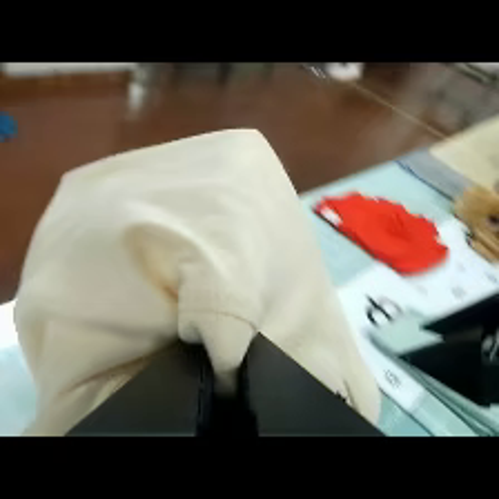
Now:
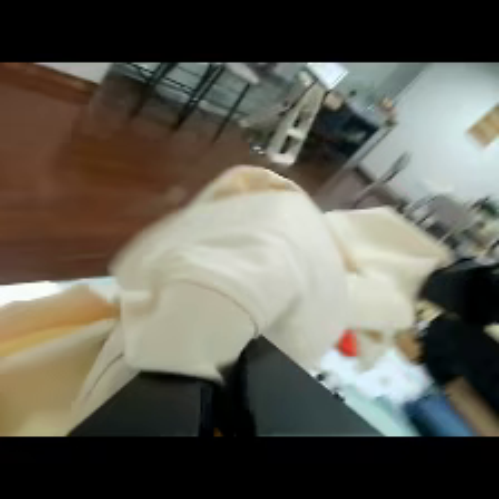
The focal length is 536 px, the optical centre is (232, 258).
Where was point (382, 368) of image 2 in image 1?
[441, 270]
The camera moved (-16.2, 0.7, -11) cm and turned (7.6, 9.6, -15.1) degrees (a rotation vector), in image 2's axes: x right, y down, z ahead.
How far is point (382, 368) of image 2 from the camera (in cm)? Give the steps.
Match in image 1: (441, 270)
Lens distortion: small
Corrected for the turn = (441, 270) rotated by (-7.6, -9.6, 15.1) degrees = (328, 380)
Disparity in x = 328 - 382 = -54 px
Pixels from centre = 328 - 232 = 96 px
Depth = (focal length * move right - pixels from centre * move ahead) / disparity = (536 * (-16.2) - 96 * (-11)) / (-54) = (-8683.2 - (-1056)) / (-54) = -7627.2 / (-54) = 141.2 cm
